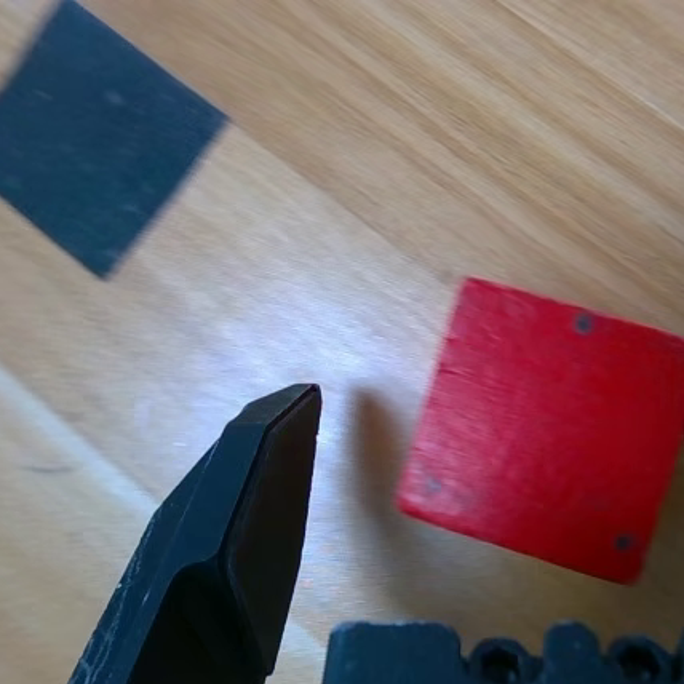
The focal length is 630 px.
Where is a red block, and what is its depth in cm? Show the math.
Pixel: (553, 422)
Opposite edges: (430, 391), (673, 467)
Apparent size = √((673 - 430)² + (467 - 391)²) = 255 px
Physical size ≈ 4.0 cm
Distance from the camera = focal length × physical size / apparent size = 630 × 4.0 / 255 = 9.9 cm
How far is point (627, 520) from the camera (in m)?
0.10
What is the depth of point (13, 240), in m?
0.16
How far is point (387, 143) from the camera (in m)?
0.15
